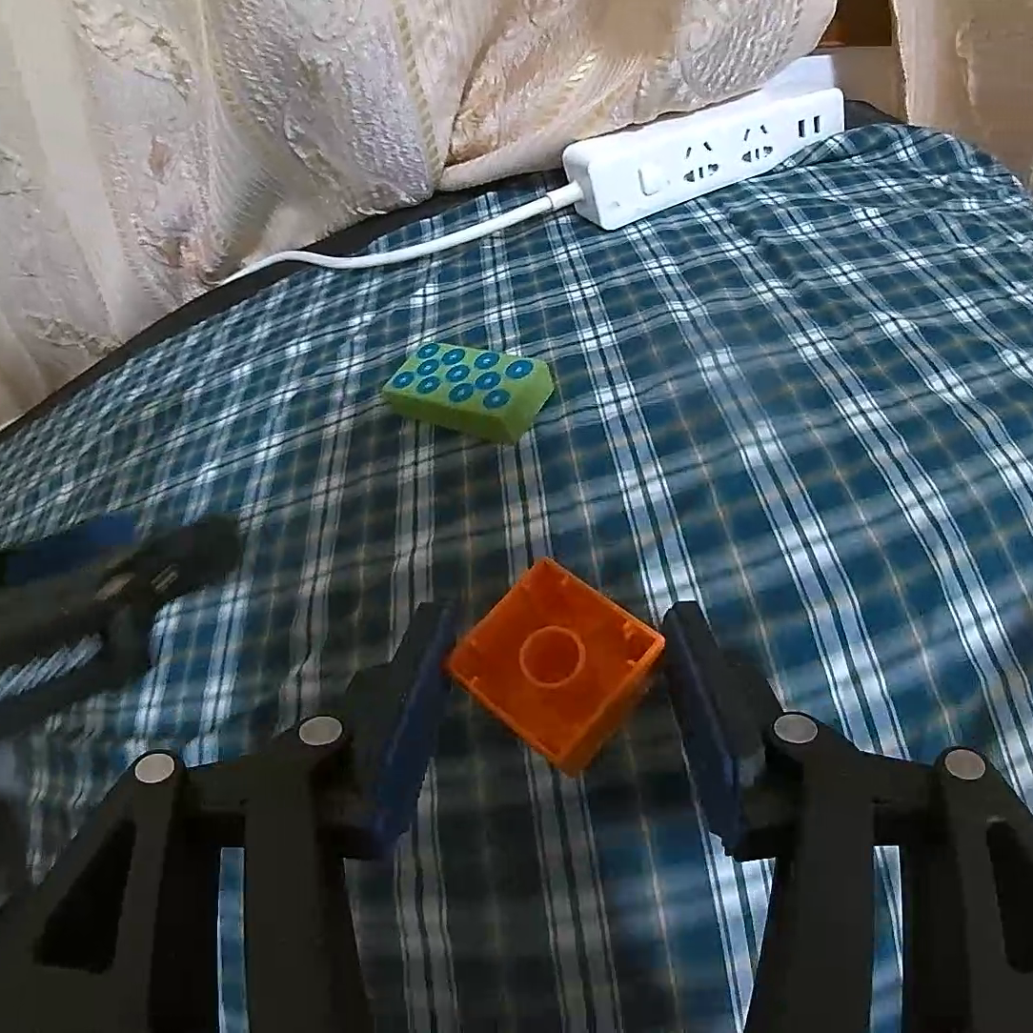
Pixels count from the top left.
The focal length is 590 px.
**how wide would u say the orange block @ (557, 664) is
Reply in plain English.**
The width across the orange block @ (557, 664) works out to 35 millimeters.

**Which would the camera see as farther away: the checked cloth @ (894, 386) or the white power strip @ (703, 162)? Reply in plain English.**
When the checked cloth @ (894, 386) and the white power strip @ (703, 162) are compared by camera distance, the farther is the white power strip.

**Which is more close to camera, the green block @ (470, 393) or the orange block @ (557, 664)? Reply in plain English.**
When the green block @ (470, 393) and the orange block @ (557, 664) are compared by distance to the camera, the closer is the orange block.

